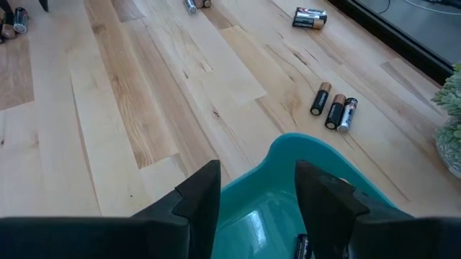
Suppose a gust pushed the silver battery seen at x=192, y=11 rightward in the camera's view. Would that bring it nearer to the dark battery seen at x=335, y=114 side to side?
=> yes
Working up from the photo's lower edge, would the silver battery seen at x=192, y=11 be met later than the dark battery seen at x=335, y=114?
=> yes
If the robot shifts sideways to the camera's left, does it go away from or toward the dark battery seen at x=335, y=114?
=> away from
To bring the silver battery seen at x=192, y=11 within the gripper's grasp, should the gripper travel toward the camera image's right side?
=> no
